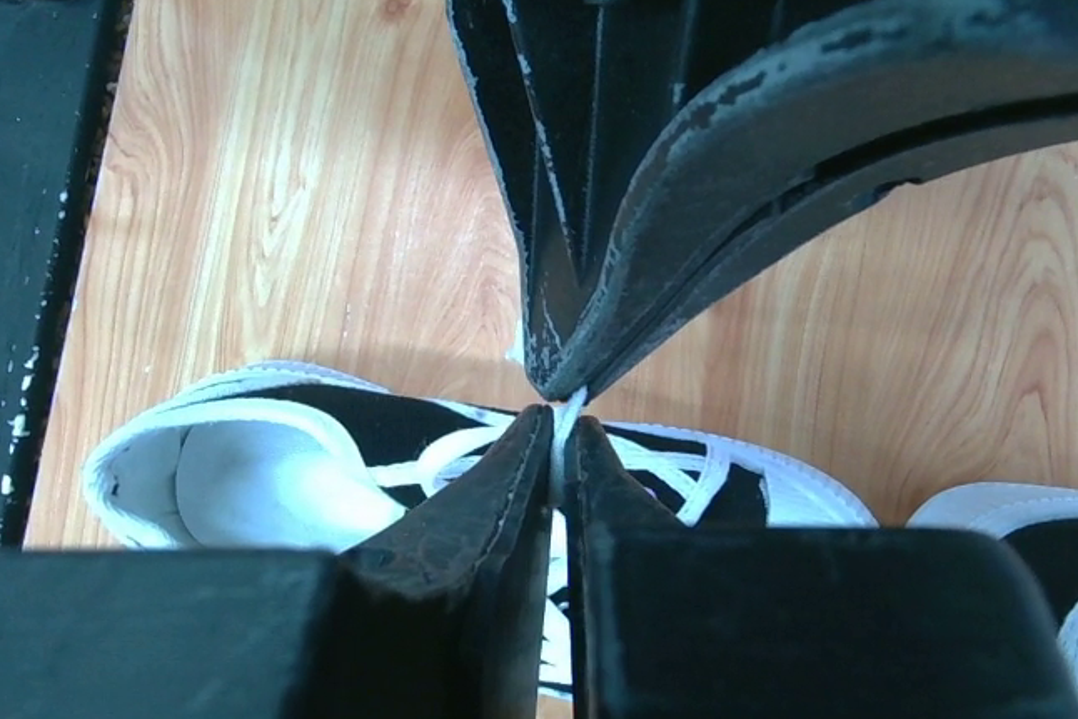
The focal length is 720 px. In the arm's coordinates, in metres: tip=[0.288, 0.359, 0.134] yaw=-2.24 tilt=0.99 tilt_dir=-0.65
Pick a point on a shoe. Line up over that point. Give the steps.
Shoe: at (286, 457)
Going straight down, the gripper lands at: (588, 422)
Offset right in the picture ≈ -0.100 m
Offset up in the picture ≈ -0.011 m
Picture right, in the arm's axes = (cos(yaw), sin(yaw)) = (cos(-2.24), sin(-2.24)) = (-0.620, -0.784)
Picture up, in the arm's axes = (-sin(yaw), cos(yaw)) = (0.784, -0.620)
Move = offset right · picture right + offset up · picture up = -0.100 · (-0.620, -0.784) + (-0.011) · (0.784, -0.620) = (0.053, 0.085) m
Target = tip + move = (0.288, 0.359) + (0.053, 0.085) = (0.341, 0.444) m
Distance to move = √(0.053² + 0.085²) = 0.100 m
Lined up before moving (within 0.02 m)? 0.100 ≥ 0.02, so no
